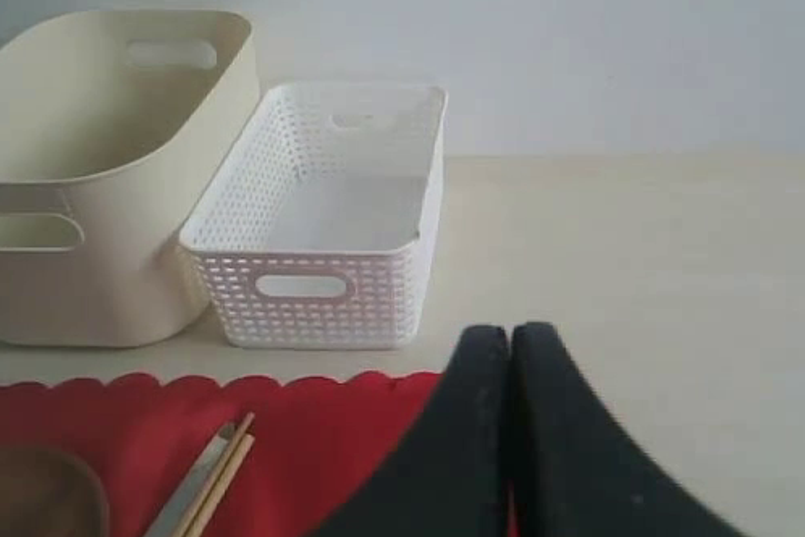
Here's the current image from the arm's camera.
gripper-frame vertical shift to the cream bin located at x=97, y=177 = 9.0 cm down
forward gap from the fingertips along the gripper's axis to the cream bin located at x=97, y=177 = 31.6 cm
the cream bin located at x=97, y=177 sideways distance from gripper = 22.0 cm to the left
